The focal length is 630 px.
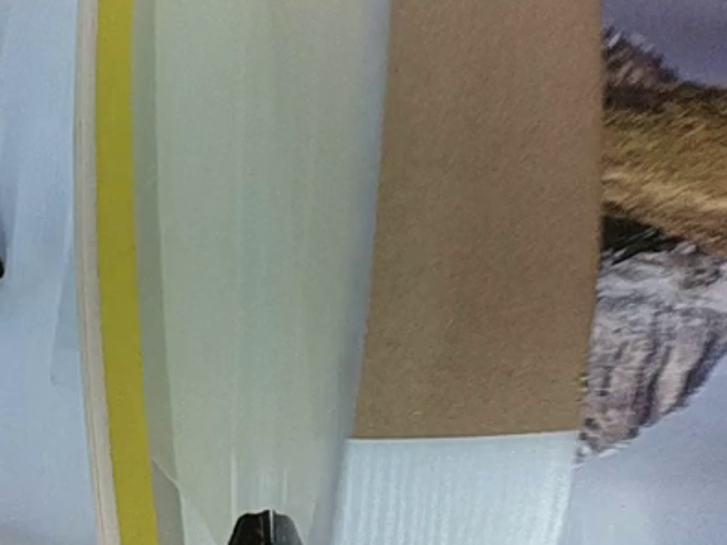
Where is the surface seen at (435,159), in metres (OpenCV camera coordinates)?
(0.024, -0.037, 0.208)

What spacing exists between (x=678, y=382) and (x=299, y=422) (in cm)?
13.2

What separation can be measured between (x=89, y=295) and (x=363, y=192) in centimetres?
12.7

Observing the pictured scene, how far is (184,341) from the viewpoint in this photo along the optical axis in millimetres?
252

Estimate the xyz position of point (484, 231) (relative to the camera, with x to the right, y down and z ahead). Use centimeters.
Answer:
(3.9, -1.3, 20.1)

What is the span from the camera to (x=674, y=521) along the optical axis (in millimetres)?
174

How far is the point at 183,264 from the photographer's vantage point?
25.3cm

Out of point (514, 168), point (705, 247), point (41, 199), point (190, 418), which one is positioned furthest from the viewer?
point (41, 199)

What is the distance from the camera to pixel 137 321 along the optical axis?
259 millimetres

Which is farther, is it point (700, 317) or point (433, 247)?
point (433, 247)

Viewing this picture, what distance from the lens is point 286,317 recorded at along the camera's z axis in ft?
0.76

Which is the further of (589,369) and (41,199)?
(41,199)

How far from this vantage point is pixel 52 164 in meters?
0.29

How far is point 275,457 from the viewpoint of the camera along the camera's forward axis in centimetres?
23.3

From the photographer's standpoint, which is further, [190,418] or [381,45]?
[190,418]

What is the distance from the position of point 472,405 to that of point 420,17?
0.436 ft

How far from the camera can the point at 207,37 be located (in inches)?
9.84

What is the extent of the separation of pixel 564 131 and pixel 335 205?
3.27 inches

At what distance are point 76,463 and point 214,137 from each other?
175 mm

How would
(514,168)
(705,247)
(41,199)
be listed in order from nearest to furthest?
(705,247) → (514,168) → (41,199)

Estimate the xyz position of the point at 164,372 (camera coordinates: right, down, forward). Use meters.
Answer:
(-0.083, 0.043, 0.256)

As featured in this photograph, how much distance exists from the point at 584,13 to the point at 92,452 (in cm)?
25.5

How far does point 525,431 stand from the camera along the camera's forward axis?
0.636 ft
